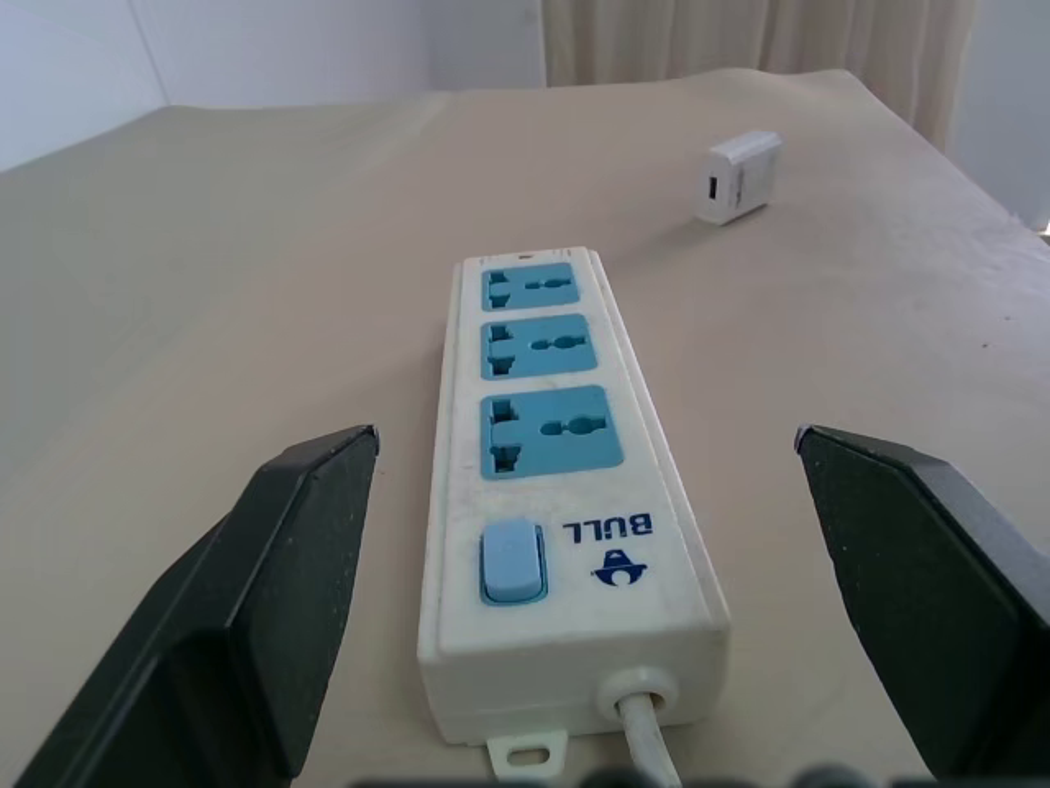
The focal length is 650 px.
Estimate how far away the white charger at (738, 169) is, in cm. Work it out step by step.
Physical span ≈ 4.6 cm
Endpoints: (727, 222), (746, 134)
Span in the image = √((746 − 727)² + (222 − 134)²) = 90 px
Depth = focal length × physical span ÷ span in the image = 650 × 4.6 ÷ 90 = 33.2 cm
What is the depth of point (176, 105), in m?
0.718
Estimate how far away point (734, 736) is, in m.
0.125
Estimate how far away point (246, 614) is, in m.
0.060
